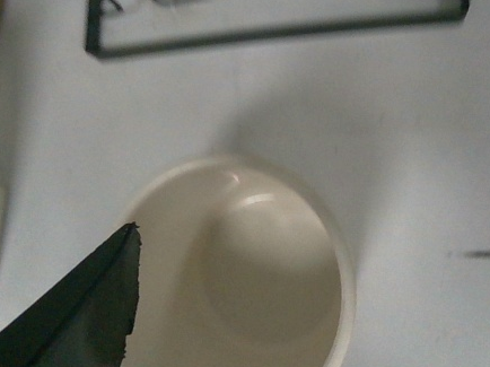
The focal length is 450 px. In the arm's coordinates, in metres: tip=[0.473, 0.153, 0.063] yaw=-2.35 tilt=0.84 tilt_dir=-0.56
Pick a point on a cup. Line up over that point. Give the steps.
Cup: at (245, 308)
Spot straight below the gripper: (329, 237)
Gap right in the picture ≈ -0.052 m
Gap up in the picture ≈ -0.031 m
Picture right, in the arm's axes = (cos(yaw), sin(yaw)) = (cos(-2.35), sin(-2.35)) = (-0.703, -0.711)
Picture up, in the arm's axes = (-sin(yaw), cos(yaw)) = (0.711, -0.703)
Move = gap right × picture right + gap up × picture up = -0.052 × (-0.703, -0.711) + (-0.031) × (0.711, -0.703) = (0.015, 0.059) m
Target = tip + move = (0.473, 0.153) + (0.015, 0.059) = (0.488, 0.212) m
Length of the move = √(0.015² + 0.059²) = 0.061 m
Lined up to begin with (within 0.02 m)? 0.061 ≥ 0.02, so no
